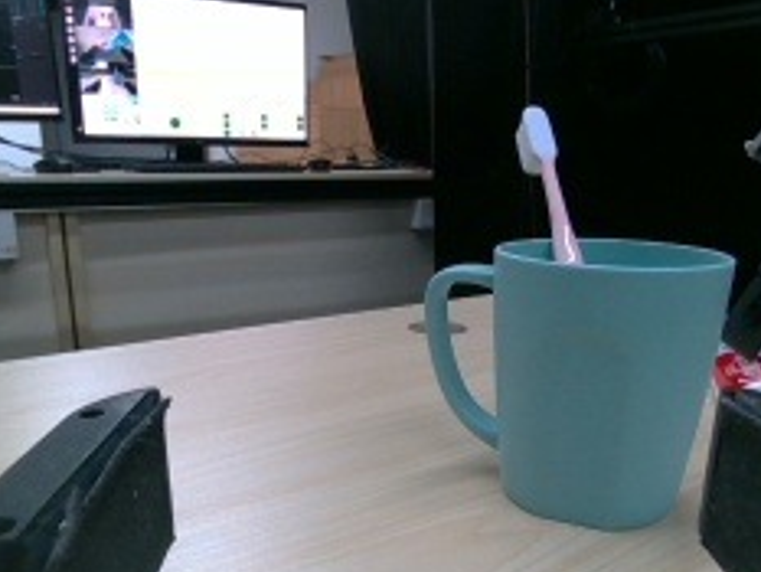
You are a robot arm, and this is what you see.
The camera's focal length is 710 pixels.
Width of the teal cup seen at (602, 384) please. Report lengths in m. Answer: Around 0.108 m, I'd say.
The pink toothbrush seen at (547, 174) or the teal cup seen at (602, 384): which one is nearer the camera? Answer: The teal cup, I think.
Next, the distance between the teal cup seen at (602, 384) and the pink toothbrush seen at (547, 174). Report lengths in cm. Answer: Approximately 11.7 cm.
